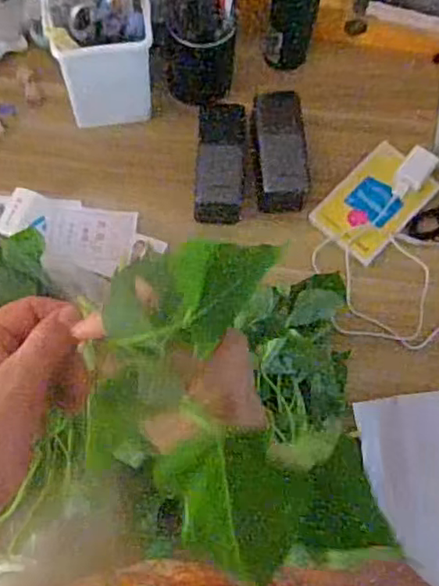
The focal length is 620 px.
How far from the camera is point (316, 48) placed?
806mm

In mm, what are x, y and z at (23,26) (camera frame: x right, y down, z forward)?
(-248, -329, 809)

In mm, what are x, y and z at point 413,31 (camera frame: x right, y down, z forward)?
(227, -305, 804)

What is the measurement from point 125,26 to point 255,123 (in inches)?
6.94

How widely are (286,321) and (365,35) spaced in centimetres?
39.8

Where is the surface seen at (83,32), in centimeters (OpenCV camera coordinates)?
(-14.4, -26.9, 68.0)

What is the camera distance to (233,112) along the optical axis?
0.757 metres

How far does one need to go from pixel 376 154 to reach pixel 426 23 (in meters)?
0.166

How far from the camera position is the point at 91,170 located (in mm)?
754

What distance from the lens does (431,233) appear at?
77.8cm

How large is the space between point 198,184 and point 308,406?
0.936ft

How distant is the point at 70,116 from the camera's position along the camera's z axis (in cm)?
77.9

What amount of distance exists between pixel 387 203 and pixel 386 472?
310mm

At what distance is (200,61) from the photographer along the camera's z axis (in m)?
0.731

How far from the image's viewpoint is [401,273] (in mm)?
736

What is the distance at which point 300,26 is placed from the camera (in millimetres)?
773

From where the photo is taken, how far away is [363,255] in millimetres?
749
